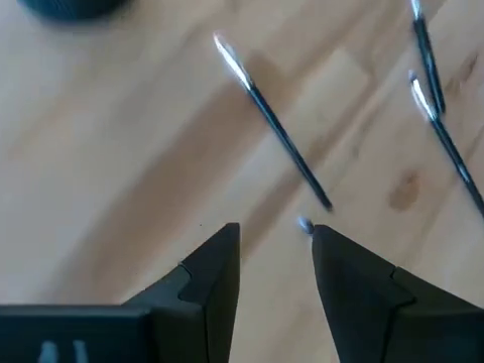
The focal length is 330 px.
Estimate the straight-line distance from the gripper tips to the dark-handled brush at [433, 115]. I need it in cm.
I'd put it at 21.0 centimeters.
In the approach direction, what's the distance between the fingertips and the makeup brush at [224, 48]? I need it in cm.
14.9 centimeters along the approach axis.
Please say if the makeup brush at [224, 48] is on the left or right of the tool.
The answer is left.
